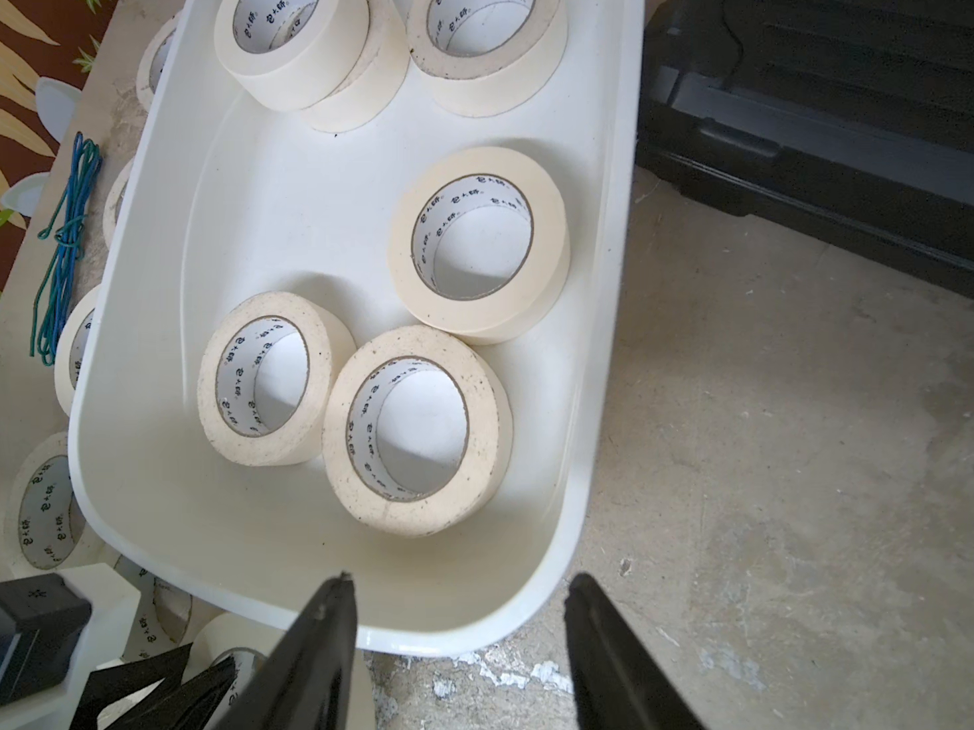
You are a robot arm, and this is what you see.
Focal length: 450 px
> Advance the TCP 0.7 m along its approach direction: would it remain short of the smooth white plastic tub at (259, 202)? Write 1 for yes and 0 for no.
0
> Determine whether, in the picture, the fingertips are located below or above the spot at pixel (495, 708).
above
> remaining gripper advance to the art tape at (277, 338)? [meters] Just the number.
0.257
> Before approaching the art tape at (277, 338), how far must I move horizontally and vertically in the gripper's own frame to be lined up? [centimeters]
left 14.2, down 6.5
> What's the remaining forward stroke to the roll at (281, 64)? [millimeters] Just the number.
301
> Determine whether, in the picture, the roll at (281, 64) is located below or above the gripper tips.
above
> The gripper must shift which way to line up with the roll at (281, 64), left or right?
left
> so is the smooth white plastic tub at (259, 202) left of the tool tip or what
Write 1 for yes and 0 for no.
1
